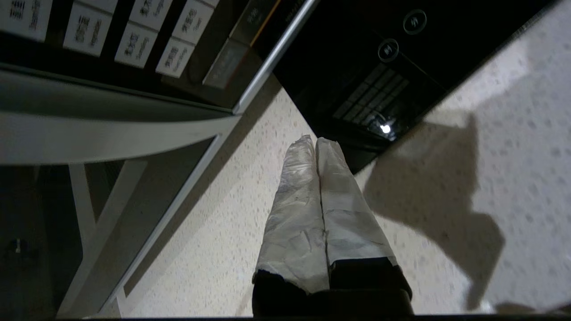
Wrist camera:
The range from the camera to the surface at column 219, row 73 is 186 mm.
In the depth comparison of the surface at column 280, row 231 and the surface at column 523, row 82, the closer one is the surface at column 280, row 231.
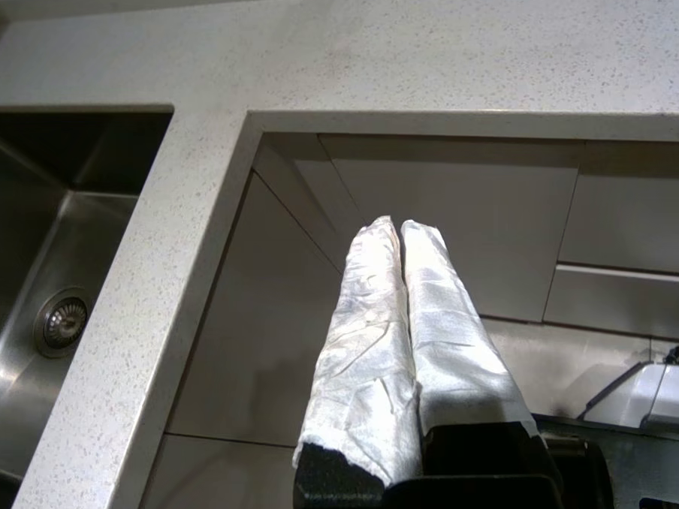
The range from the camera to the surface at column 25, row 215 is 866 mm.
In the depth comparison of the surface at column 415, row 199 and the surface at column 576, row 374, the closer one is the surface at column 415, row 199.
